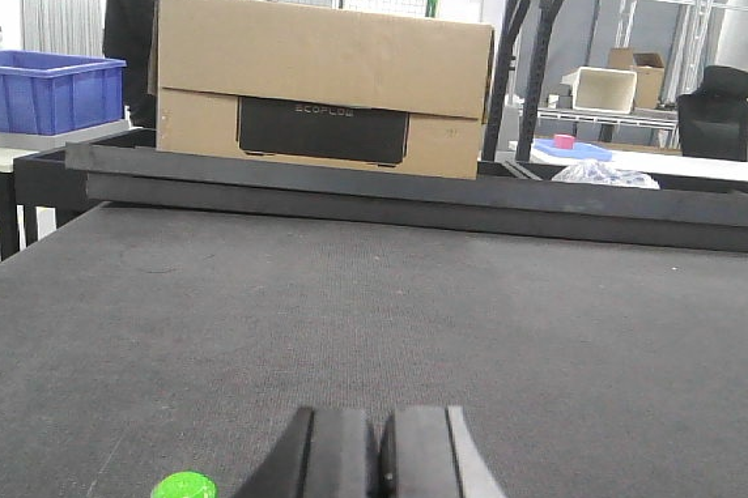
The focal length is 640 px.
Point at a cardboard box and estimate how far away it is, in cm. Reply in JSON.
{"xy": [284, 83], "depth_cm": 88.9}
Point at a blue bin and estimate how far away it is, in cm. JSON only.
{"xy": [34, 93], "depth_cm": 138.3}
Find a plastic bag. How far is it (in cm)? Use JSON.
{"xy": [593, 171], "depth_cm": 171.4}
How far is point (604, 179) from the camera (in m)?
1.663
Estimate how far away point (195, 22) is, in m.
0.866
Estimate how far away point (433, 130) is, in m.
0.920
